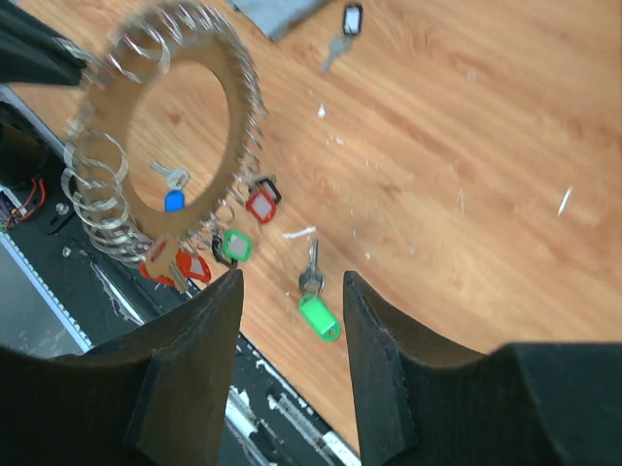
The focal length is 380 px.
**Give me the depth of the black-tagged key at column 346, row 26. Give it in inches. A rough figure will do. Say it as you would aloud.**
Seventeen inches

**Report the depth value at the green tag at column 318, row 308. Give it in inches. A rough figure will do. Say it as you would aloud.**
Fourteen inches

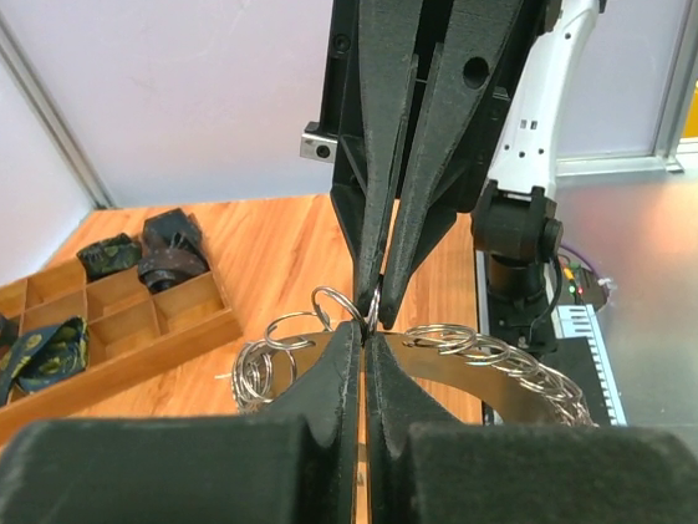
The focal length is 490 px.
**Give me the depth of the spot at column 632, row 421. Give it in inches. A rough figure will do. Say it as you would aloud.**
Seventeen inches

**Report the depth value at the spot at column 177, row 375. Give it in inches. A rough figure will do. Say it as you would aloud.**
Twenty-three inches

